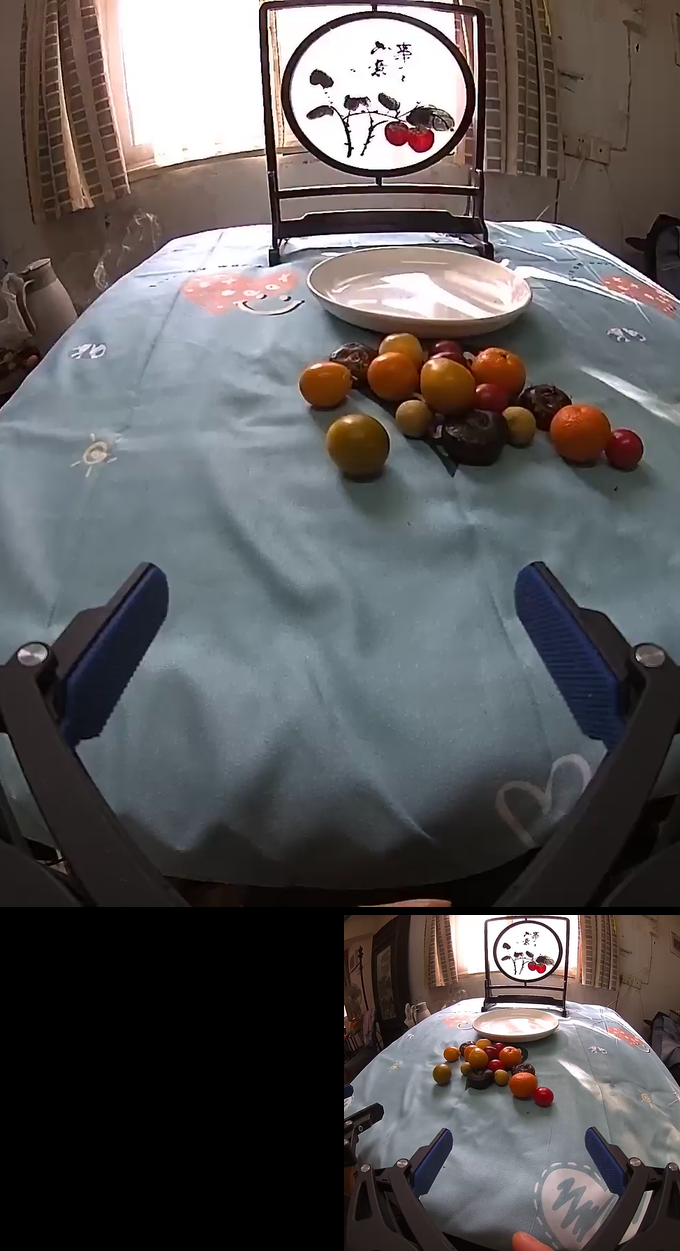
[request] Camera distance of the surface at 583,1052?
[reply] 34.5 cm
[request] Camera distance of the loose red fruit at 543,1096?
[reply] 23.1 cm
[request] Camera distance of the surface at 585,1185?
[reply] 13.2 cm
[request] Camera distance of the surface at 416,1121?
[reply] 22.0 cm
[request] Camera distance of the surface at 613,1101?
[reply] 22.5 cm
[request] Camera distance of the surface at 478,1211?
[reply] 12.0 cm
